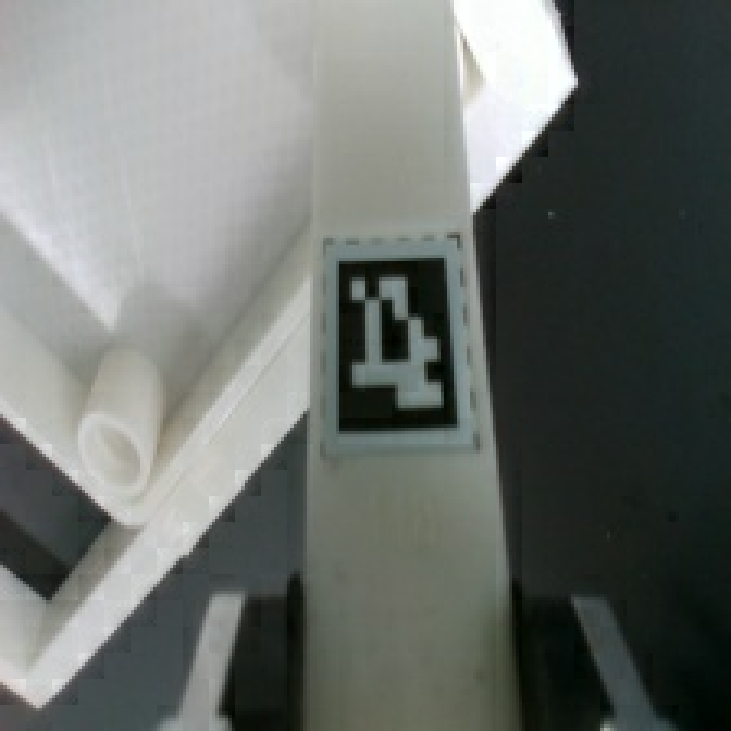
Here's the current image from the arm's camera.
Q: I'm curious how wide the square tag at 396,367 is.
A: 2.4 cm
